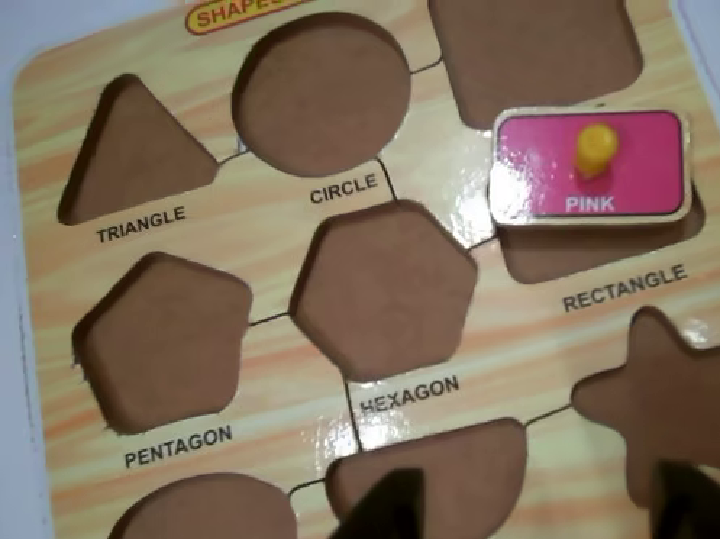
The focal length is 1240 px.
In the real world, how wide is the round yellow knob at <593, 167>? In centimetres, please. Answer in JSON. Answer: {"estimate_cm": 1.4}
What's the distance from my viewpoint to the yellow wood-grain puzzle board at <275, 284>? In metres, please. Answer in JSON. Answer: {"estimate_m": 0.458}
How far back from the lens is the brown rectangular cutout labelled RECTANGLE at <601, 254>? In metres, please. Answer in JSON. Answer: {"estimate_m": 0.438}
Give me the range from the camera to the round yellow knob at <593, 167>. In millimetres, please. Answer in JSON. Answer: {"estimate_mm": 432}
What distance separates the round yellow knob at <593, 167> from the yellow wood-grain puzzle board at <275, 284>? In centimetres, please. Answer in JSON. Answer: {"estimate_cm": 12.4}
